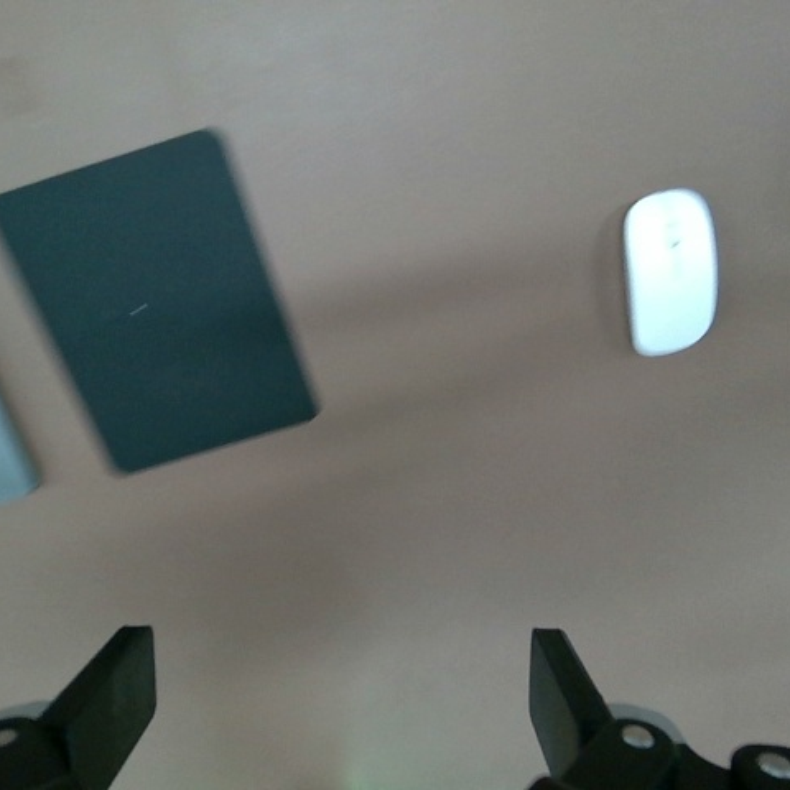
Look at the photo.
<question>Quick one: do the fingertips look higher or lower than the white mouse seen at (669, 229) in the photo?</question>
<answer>Lower.</answer>
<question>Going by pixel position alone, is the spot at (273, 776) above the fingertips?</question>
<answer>No.</answer>
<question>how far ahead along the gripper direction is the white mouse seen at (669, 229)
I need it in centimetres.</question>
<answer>28.0cm.</answer>
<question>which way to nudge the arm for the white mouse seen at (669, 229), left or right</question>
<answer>Right.</answer>
